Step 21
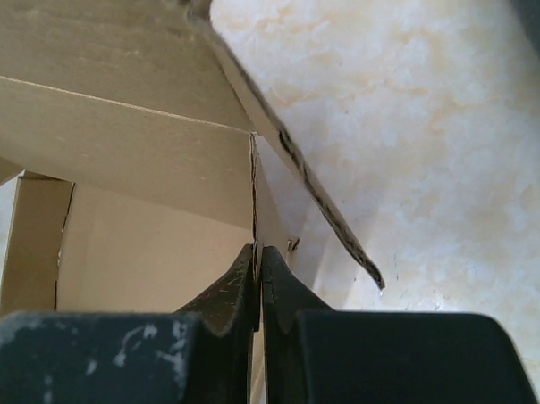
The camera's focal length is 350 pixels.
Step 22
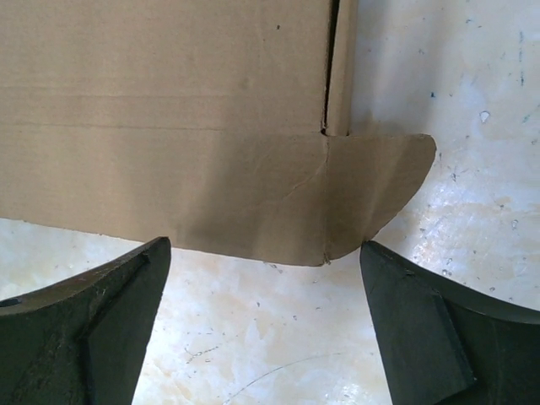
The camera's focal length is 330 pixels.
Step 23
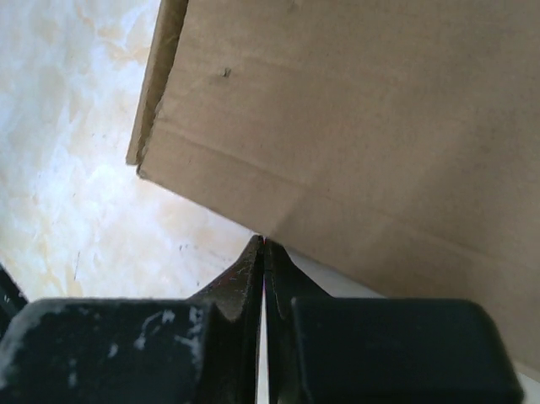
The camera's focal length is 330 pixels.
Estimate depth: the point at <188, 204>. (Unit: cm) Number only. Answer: 17.3
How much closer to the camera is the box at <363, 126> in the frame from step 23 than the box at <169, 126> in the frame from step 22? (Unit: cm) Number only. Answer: 3.6
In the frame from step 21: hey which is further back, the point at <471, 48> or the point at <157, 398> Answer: point at <471, 48>
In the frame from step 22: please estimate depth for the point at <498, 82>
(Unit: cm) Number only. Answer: 15.5
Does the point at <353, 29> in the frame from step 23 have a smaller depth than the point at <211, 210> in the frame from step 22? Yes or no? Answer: yes
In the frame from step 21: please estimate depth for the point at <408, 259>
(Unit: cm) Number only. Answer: 32.3
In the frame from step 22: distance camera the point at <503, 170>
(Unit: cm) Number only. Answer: 16.2
